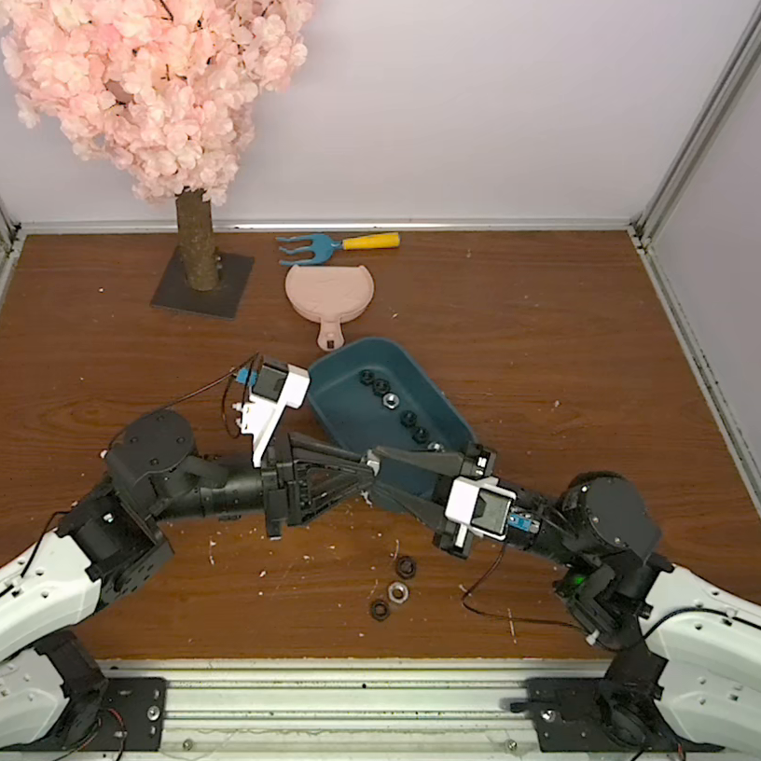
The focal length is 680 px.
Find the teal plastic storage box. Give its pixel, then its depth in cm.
(366, 387), 101.5 cm
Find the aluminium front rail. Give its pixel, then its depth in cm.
(223, 713), 76.7 cm
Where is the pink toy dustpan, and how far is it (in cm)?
(329, 297), 113.3 cm
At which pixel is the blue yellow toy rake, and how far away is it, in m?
(319, 250), 1.184 m
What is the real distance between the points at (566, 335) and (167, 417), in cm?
76.1
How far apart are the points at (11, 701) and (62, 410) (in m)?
0.466
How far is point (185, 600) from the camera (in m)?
0.834
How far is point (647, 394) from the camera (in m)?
1.011
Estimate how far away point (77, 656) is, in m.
0.677
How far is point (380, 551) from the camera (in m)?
0.868
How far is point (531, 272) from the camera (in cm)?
115.6
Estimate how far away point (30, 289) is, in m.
1.164
